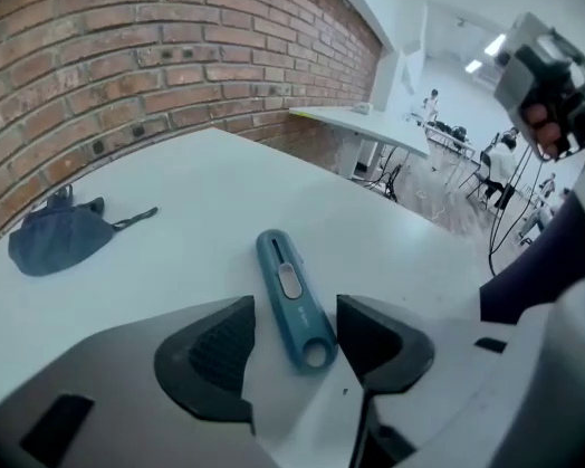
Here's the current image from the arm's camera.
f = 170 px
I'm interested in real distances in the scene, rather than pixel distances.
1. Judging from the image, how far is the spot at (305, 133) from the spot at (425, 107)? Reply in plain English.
approx 4.538m
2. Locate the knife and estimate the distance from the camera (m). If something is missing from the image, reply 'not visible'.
(291, 296), 0.100m
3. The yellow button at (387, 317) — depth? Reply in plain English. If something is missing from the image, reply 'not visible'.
not visible
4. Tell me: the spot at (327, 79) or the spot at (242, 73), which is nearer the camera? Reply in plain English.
The closer one is the spot at (242, 73).
